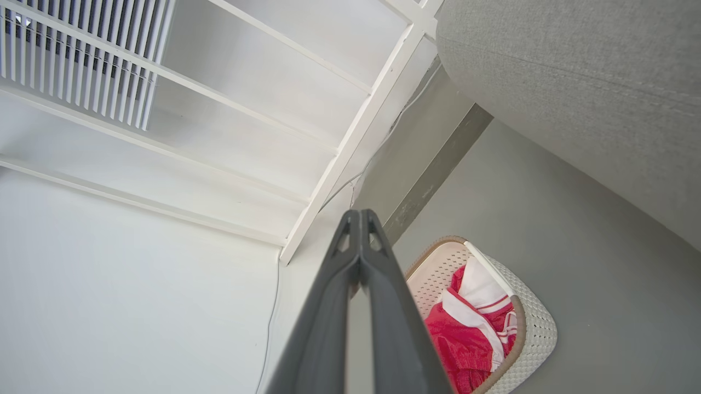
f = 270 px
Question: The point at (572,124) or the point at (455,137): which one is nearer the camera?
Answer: point at (572,124)

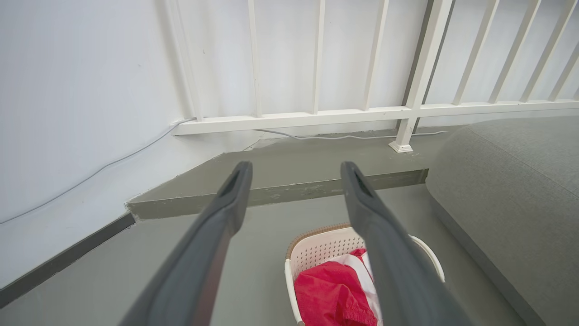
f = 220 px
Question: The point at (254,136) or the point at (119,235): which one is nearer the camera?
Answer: point at (119,235)

